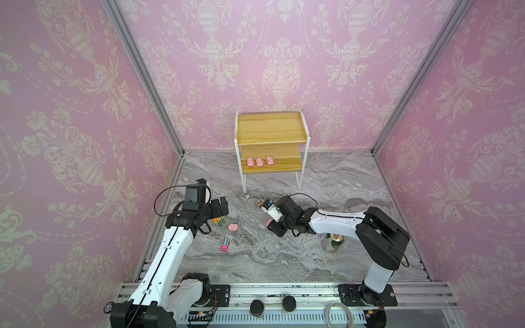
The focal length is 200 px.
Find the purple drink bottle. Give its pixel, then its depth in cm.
(111, 309), 38.3 cm
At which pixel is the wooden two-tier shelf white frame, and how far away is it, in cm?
(265, 142), 80.3 cm
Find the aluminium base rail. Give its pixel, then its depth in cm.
(257, 294), 76.9 cm
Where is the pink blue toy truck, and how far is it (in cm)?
(225, 242), 85.3 cm
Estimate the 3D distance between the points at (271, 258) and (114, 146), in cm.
74.1
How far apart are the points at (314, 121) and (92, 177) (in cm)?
98.4
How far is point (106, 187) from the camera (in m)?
0.711
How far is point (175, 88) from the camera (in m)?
0.965
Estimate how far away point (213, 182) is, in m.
1.092
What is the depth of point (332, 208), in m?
0.990
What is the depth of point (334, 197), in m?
1.033
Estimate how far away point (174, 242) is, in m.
0.494
